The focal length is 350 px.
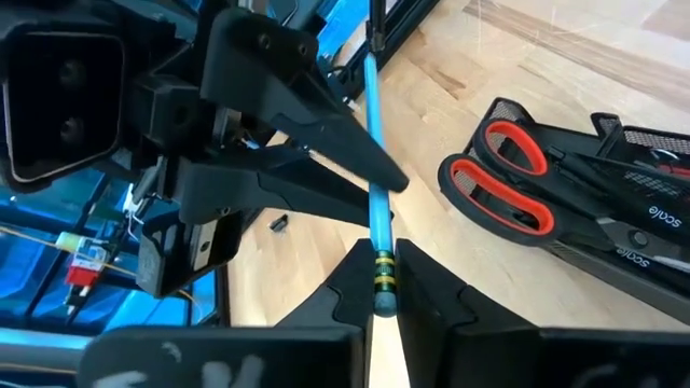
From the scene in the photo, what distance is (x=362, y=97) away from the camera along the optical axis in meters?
0.586

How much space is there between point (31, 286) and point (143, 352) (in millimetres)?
5194

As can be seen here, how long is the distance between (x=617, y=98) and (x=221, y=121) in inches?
12.64

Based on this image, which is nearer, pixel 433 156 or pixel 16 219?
pixel 433 156

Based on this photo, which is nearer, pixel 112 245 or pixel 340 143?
pixel 340 143

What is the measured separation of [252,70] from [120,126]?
58mm

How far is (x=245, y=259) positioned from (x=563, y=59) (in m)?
0.580

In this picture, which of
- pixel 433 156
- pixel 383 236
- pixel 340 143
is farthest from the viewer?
pixel 433 156

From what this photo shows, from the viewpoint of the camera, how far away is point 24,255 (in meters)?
3.573

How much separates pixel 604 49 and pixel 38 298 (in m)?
5.320

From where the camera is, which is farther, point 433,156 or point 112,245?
point 112,245

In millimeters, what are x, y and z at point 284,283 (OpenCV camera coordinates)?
(-99, 134, 542)

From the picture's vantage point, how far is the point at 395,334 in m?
0.363

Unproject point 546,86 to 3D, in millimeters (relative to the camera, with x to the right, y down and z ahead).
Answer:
(198, -111, 345)

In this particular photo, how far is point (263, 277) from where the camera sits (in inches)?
23.40

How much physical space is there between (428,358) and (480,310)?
17 mm

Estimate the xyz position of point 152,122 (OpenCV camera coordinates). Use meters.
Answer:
(-0.073, -0.028, 0.129)

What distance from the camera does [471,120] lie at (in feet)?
1.306

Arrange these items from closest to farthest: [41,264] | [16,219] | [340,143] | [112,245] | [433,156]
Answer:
[340,143]
[433,156]
[112,245]
[16,219]
[41,264]

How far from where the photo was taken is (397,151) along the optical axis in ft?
1.547

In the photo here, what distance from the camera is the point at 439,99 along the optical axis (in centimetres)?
44.9

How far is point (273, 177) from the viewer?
14.1cm

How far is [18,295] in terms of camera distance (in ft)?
12.513
